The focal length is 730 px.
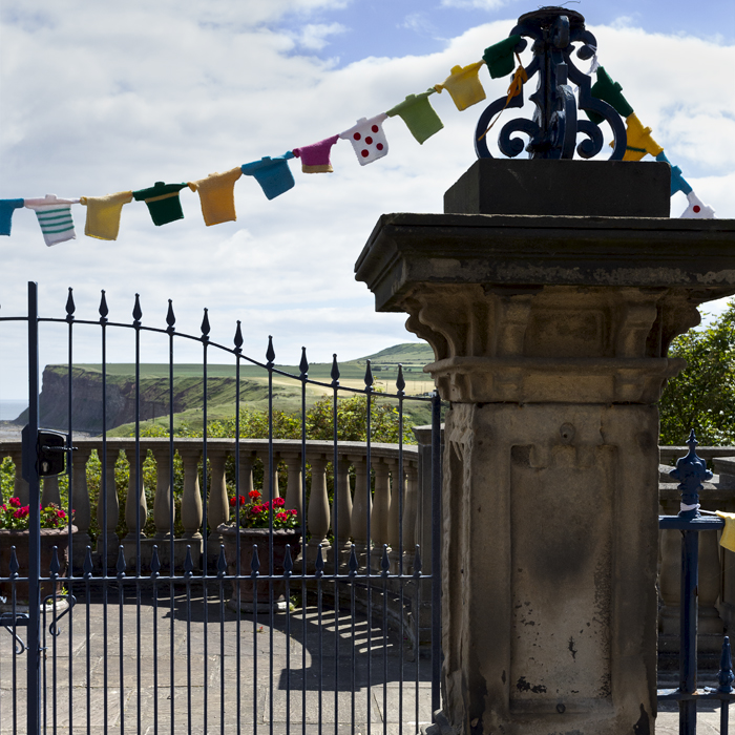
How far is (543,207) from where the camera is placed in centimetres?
231

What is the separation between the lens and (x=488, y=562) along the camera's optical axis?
2.35 m

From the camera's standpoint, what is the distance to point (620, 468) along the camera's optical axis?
2.39 metres

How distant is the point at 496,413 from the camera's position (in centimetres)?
235

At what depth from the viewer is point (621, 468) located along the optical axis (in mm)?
2387

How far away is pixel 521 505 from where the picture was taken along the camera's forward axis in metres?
2.38

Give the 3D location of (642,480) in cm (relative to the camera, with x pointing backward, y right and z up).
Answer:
(-238, 89, -37)

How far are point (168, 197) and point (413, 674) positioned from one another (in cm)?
343

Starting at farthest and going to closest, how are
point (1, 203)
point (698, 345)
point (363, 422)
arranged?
1. point (363, 422)
2. point (698, 345)
3. point (1, 203)

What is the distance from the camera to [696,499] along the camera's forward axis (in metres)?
2.66

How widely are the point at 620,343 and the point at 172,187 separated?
2.90 m

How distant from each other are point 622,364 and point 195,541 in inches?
208

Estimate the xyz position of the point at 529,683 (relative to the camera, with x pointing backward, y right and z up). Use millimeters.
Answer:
(-2385, 529, -1029)

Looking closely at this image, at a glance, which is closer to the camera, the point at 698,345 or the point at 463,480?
the point at 463,480

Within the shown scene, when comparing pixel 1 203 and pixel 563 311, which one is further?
pixel 1 203

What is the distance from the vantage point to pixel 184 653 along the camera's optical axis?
516 cm

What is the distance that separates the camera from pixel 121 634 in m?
3.82

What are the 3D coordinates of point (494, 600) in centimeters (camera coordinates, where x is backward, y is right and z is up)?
(-235, 41, -75)

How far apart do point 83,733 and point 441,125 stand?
4.01 m

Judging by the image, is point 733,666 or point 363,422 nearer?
point 733,666

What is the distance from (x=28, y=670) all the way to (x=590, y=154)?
3.45 m

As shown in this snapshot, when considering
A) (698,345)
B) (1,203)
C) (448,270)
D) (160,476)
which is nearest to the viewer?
(448,270)

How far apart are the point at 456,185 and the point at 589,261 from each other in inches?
24.7
